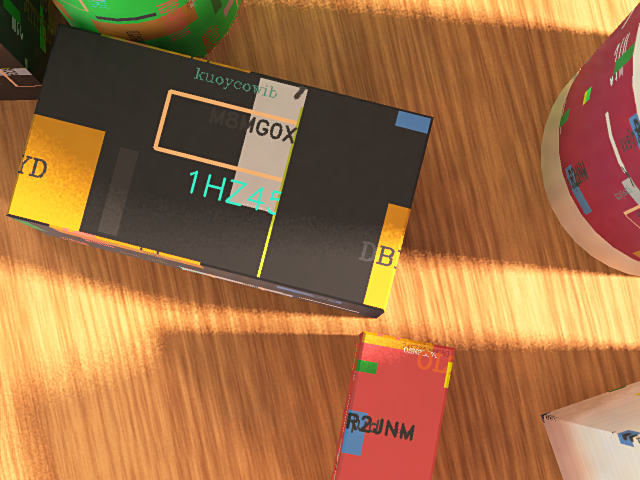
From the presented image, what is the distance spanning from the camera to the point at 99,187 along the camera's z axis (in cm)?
45.1

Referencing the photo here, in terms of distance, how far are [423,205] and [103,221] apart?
130mm

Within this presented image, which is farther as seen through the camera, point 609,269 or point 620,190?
point 609,269

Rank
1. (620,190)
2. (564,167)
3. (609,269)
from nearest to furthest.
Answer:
1. (620,190)
2. (564,167)
3. (609,269)

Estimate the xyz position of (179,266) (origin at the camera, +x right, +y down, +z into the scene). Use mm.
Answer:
(-49, 9, 501)

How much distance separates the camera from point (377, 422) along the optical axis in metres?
0.448

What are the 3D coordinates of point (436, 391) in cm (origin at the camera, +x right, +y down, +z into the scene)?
(3.6, 4.7, 44.9)

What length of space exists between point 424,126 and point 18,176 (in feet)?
0.422

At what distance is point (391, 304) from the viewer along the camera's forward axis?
522 millimetres

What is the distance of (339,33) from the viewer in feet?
1.740

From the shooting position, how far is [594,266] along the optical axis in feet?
1.716

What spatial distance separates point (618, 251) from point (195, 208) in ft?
0.476

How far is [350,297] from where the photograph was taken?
0.448 meters

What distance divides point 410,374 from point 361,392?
0.054 feet

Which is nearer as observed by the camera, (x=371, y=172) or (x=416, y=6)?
(x=371, y=172)

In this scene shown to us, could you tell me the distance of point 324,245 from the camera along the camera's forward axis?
0.450 meters

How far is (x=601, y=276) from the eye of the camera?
523 millimetres
